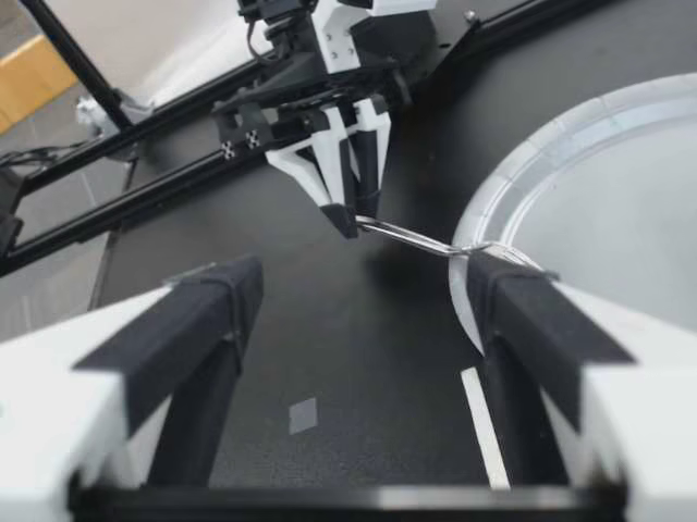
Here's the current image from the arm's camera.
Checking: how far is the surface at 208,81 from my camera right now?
The camera is 0.86 m from the surface at 208,81.
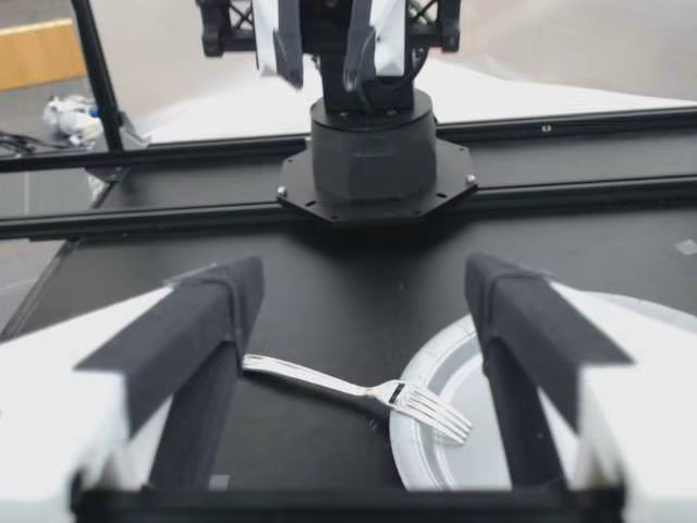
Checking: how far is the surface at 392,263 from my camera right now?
The camera is 0.62 m from the surface at 392,263.
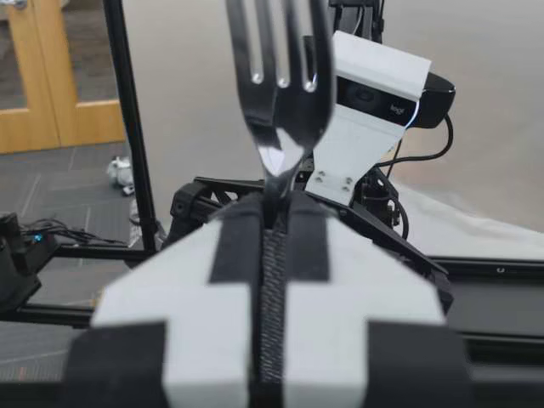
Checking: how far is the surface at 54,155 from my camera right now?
The camera is 3.73 m from the surface at 54,155.
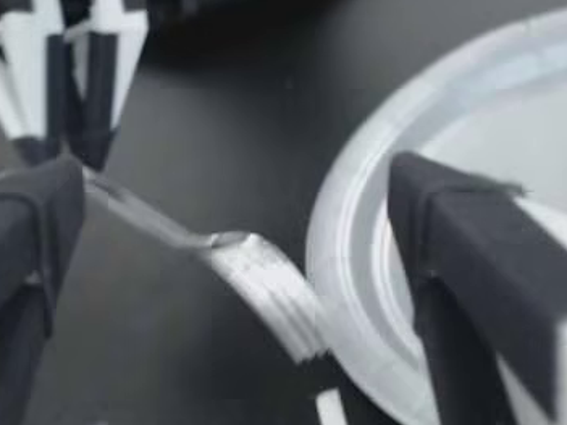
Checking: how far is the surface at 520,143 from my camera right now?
The camera is 0.49 m from the surface at 520,143.
